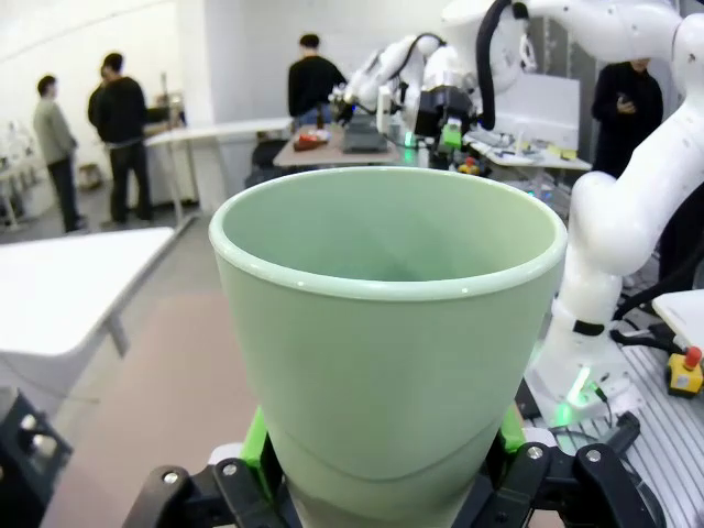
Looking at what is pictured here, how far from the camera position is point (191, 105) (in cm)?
316.3

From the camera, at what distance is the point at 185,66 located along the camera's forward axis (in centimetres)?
299.0

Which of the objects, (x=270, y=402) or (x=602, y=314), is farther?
(x=602, y=314)

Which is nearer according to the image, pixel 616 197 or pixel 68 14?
pixel 616 197

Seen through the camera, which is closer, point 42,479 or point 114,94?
point 42,479

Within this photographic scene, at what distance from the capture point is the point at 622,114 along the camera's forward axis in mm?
1553

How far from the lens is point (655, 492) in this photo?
440 millimetres

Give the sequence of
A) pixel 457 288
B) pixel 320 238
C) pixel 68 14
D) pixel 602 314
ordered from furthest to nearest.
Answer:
pixel 68 14
pixel 602 314
pixel 320 238
pixel 457 288

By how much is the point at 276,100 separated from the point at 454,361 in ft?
16.321

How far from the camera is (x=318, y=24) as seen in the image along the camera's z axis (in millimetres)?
4032

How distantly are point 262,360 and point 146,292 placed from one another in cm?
266.9

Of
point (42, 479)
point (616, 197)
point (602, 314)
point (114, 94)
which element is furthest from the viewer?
point (114, 94)

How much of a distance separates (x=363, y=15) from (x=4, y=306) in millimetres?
4547

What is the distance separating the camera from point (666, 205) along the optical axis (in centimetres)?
42.4

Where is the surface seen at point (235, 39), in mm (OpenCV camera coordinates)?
(-1217, -2447, 3644)

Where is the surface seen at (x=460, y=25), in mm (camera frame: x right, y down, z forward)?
(170, -381, 530)

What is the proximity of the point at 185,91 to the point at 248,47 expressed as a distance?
1444mm

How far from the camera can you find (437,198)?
11.7cm

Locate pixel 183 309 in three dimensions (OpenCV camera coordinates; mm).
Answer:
(-317, 74, 713)

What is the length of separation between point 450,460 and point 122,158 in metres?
3.912

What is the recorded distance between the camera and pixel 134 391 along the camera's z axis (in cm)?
52.2

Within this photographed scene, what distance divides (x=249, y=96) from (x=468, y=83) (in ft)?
13.884

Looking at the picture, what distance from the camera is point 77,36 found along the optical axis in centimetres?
350.6
